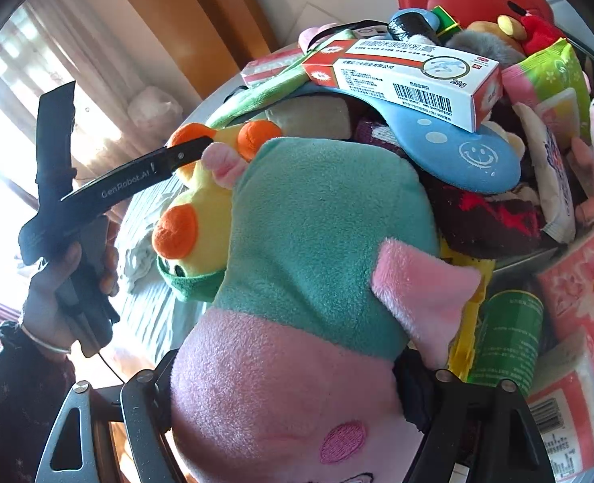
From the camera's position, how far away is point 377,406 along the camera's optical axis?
0.227 feet

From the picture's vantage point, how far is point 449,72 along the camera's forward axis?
0.271 feet

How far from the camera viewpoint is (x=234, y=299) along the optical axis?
80 mm

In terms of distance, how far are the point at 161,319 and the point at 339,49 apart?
319mm

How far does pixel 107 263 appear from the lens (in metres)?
0.143

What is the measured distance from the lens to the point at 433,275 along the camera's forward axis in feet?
0.212

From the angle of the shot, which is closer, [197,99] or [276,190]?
[276,190]

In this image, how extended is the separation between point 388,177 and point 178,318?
10.04 inches

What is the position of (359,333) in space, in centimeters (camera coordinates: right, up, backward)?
(1.9, -2.8, -7.1)

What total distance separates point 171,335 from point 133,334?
8.6 cm

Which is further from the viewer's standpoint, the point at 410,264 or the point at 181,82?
the point at 181,82

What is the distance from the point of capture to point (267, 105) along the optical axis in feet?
0.515

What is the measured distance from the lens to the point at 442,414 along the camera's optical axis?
51 mm

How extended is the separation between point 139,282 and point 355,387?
33.5 cm

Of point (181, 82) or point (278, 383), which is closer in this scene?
point (278, 383)

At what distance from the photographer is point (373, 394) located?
70mm

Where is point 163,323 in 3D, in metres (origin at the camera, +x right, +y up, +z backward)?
(-0.158, -0.094, -0.250)
